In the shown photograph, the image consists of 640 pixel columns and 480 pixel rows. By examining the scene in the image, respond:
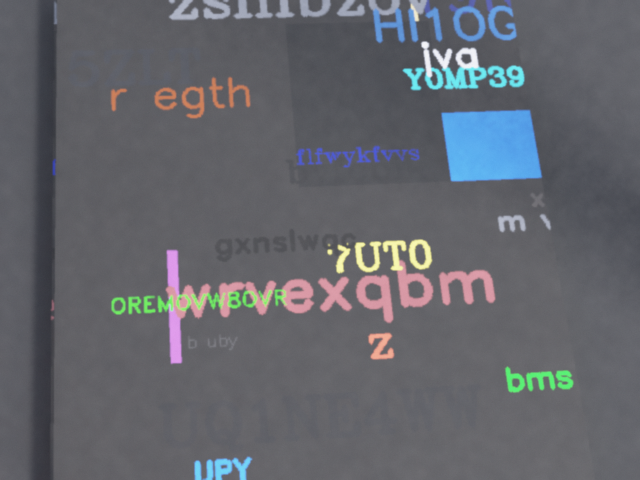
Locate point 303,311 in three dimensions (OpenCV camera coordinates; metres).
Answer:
(-0.005, 0.022, 0.330)

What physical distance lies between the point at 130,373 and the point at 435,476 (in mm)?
95

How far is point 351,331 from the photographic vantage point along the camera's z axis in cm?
32.9

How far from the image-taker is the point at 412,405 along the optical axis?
0.32m

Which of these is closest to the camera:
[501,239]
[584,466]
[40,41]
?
[584,466]

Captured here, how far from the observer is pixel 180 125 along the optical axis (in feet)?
1.15

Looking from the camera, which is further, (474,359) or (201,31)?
(201,31)

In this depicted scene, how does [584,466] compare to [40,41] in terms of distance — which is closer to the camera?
[584,466]

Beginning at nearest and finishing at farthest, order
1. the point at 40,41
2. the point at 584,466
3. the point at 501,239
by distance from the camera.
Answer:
the point at 584,466
the point at 501,239
the point at 40,41

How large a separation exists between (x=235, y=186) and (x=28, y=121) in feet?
0.24

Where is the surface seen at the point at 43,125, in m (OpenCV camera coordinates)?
(-0.092, -0.038, 0.356)

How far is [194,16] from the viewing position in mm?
366

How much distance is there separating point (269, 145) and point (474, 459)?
11.9 cm

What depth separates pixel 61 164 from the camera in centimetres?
34.1

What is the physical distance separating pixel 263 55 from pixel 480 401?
0.14m

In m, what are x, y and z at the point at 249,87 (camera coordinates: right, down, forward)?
(-0.024, -0.051, 0.358)

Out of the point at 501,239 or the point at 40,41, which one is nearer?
the point at 501,239

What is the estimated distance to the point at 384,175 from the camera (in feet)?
1.15

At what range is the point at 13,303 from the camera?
332mm

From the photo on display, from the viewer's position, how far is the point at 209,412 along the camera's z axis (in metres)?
0.32

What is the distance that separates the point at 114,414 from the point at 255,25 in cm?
14.1

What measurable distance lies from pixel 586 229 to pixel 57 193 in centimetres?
17.4

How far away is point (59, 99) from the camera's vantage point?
0.35 meters
